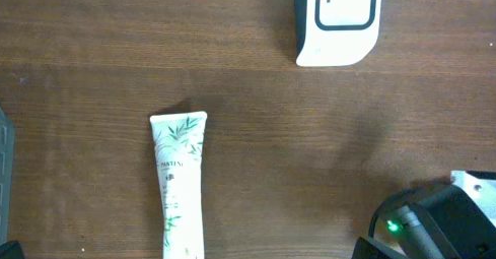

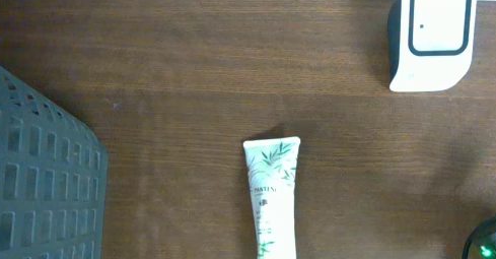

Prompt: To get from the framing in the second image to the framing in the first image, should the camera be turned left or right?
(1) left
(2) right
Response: 2

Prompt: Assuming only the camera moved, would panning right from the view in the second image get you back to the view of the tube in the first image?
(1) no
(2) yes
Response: 2

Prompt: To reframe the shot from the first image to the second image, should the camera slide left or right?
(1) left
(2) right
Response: 1

